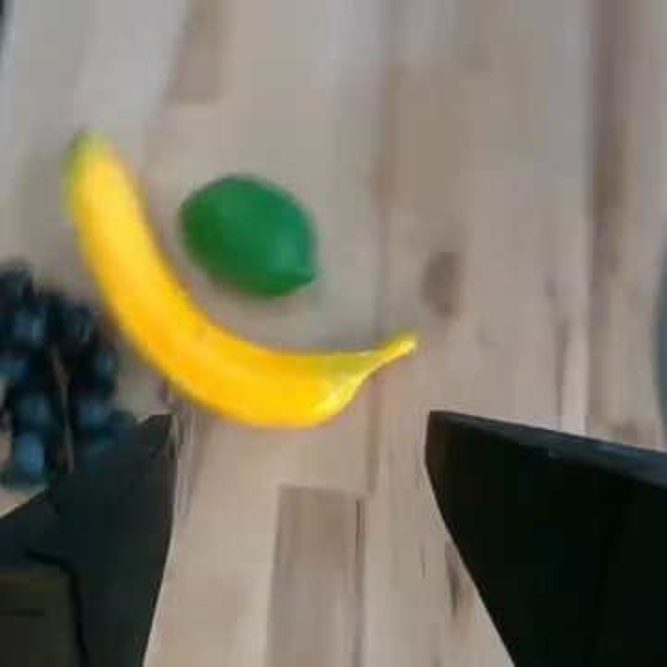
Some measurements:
Estimate the green avocado seen at x=243, y=219's real width, not how big it looks in the image. Measure in mm. Return JSON.

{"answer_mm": 57}

What's the z-distance of the banana seen at x=271, y=388 from the camera (mm)? Return JSON.

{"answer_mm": 255}

dist the banana seen at x=271, y=388 to the green avocado seen at x=243, y=219 (mm)? Return JSON.

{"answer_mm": 73}

